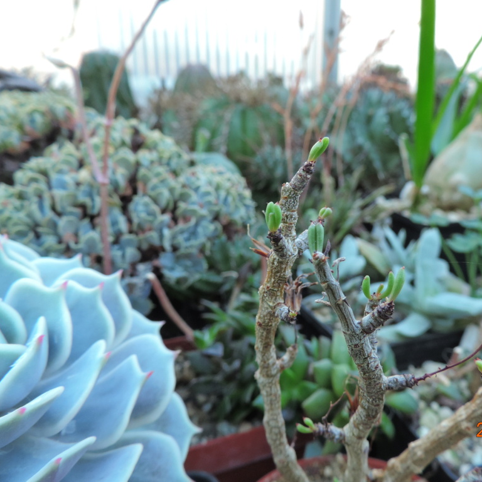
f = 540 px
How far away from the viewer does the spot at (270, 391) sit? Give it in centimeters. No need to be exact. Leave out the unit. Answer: 18
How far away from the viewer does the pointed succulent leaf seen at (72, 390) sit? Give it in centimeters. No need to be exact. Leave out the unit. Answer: 18
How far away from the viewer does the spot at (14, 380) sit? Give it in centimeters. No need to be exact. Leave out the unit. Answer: 17
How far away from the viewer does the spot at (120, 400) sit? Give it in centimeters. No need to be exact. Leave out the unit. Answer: 19
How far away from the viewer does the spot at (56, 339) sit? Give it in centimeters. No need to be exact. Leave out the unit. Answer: 19
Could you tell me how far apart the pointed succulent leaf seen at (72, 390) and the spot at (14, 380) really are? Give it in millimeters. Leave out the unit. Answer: 18
